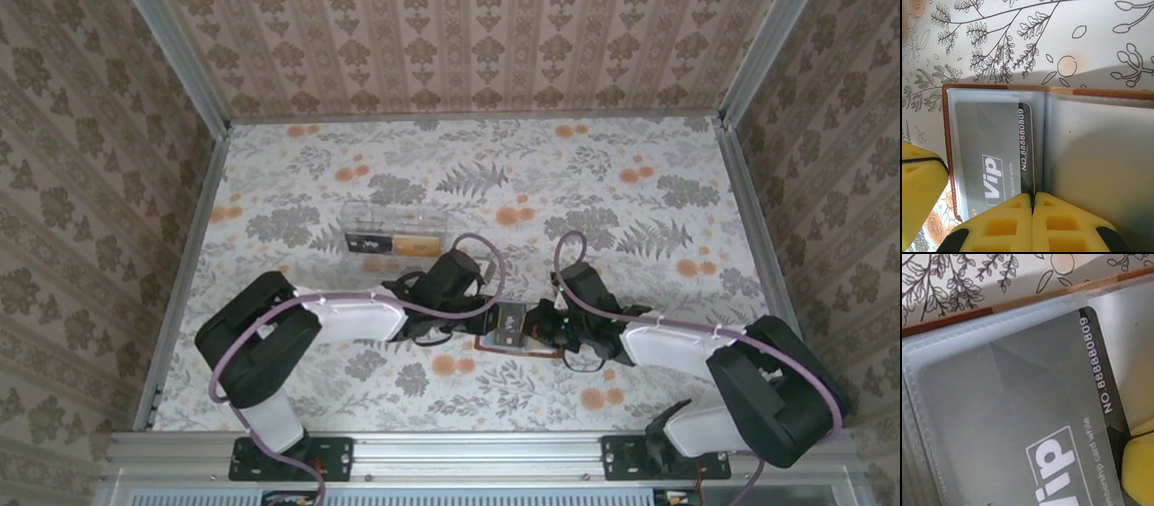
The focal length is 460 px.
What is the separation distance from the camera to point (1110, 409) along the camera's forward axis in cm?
12.9

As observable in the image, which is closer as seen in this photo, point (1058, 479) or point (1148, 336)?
point (1058, 479)

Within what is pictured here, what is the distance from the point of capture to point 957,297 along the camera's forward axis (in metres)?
0.119

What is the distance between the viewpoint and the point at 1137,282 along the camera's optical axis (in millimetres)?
140

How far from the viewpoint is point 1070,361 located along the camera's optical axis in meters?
0.120

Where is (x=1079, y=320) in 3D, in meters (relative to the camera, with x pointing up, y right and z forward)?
(0.016, 0.013, 0.122)

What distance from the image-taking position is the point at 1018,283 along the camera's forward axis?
5.14 inches

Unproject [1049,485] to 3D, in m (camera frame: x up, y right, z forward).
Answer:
(-0.026, 0.005, 0.116)

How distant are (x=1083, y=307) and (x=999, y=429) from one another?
0.134 ft

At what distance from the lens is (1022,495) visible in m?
0.111

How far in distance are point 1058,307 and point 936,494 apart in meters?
0.055

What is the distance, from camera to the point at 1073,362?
121 millimetres

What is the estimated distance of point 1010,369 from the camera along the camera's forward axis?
11.0 cm

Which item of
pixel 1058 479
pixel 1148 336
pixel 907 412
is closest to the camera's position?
pixel 907 412

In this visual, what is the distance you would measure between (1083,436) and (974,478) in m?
0.034

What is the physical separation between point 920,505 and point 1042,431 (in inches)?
1.37

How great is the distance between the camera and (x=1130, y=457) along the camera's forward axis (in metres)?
0.128

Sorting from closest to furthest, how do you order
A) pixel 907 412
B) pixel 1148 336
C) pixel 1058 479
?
pixel 907 412 < pixel 1058 479 < pixel 1148 336

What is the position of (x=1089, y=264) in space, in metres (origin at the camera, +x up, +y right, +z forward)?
(0.037, 0.020, 0.146)

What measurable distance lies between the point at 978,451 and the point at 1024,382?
0.067 ft
